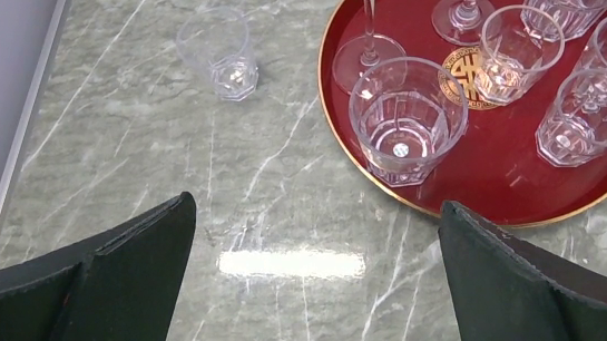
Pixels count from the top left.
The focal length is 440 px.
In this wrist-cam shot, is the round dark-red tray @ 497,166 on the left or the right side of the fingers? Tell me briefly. Compared with the jaws, the round dark-red tray @ 497,166 is off to the right.
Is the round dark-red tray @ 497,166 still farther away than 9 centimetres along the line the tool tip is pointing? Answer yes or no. yes
